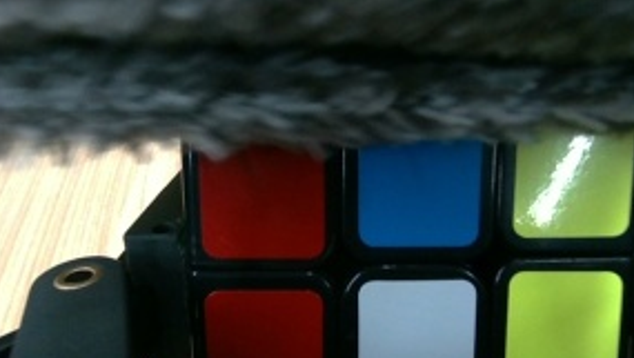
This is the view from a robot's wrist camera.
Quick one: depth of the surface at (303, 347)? The camera is 2.7in from the surface at (303, 347).
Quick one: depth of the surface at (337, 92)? The camera is 2.6in from the surface at (337, 92).
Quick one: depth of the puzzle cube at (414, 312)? The camera is 2.6in from the puzzle cube at (414, 312).
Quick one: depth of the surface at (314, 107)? The camera is 2.6in from the surface at (314, 107).
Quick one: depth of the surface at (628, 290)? The camera is 2.5in from the surface at (628, 290).
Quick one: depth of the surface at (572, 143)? The camera is 2.4in from the surface at (572, 143).
